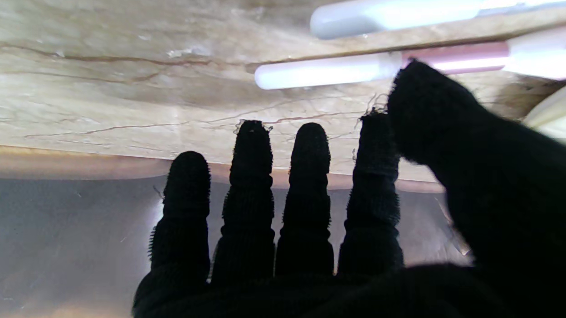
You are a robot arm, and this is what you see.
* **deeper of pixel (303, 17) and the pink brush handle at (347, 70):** pink brush handle at (347, 70)
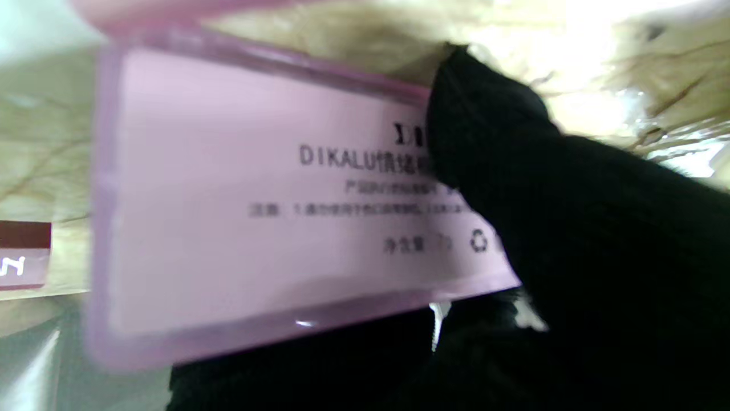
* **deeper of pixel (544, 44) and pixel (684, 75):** pixel (684, 75)
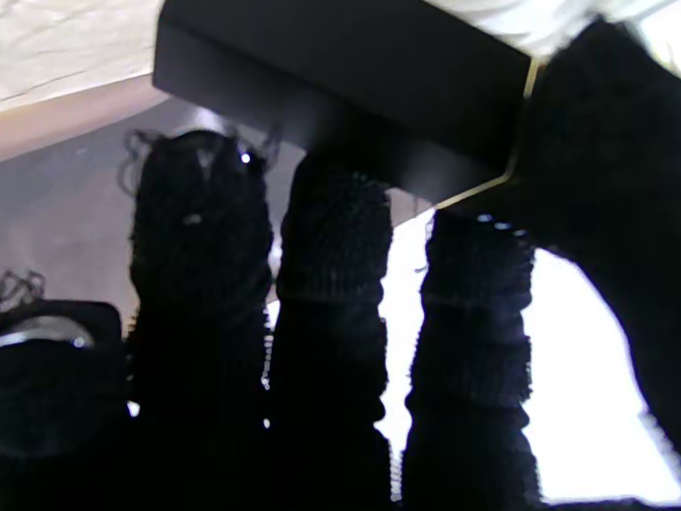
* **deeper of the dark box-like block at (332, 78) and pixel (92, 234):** pixel (92, 234)
